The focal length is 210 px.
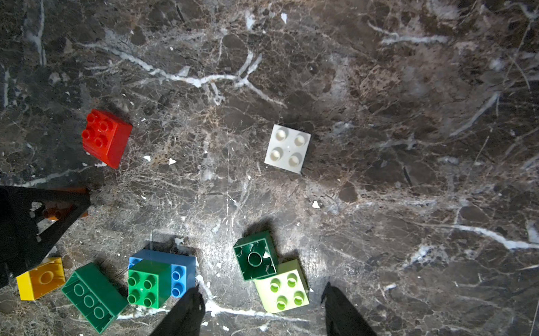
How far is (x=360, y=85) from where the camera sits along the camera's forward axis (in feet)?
0.599

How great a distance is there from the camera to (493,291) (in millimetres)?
177

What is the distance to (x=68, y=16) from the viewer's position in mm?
215

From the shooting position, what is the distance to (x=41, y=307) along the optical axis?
24.5 centimetres

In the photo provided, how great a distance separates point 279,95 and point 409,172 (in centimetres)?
12.8

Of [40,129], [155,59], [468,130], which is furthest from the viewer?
[40,129]

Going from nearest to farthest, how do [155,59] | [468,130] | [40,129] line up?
[468,130] → [155,59] → [40,129]

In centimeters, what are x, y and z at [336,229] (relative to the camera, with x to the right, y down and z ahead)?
(6.2, 5.4, 19.2)

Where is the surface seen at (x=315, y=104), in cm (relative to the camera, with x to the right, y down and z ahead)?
(4.0, -5.2, 18.8)

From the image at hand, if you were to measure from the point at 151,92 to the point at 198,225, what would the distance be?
0.136 m

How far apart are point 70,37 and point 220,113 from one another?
0.605 feet

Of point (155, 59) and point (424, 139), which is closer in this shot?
point (424, 139)

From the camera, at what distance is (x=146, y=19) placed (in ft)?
0.670

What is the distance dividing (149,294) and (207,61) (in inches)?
8.25

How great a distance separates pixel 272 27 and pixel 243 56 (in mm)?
35

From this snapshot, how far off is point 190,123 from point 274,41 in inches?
4.20

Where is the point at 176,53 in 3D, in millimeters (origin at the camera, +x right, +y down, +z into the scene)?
(-91, -103, 202)

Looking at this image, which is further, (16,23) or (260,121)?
(16,23)

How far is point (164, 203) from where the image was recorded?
0.213 metres

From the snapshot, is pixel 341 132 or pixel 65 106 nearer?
pixel 341 132

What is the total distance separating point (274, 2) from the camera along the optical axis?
18.8cm

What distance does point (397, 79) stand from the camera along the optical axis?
179mm

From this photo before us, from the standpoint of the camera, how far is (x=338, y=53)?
0.601 ft
